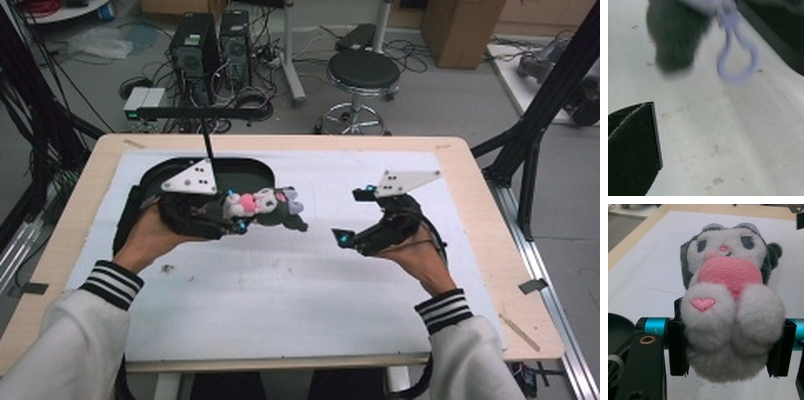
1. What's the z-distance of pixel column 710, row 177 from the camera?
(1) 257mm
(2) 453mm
1
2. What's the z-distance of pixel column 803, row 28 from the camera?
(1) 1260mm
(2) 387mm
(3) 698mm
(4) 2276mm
2
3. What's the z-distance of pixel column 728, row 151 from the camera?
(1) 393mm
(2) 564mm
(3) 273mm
3
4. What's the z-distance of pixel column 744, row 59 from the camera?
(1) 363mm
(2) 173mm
1
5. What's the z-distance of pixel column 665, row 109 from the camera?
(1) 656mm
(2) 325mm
2
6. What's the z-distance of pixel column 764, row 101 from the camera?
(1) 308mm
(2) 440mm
1
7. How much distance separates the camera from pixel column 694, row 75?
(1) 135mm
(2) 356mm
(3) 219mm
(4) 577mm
2
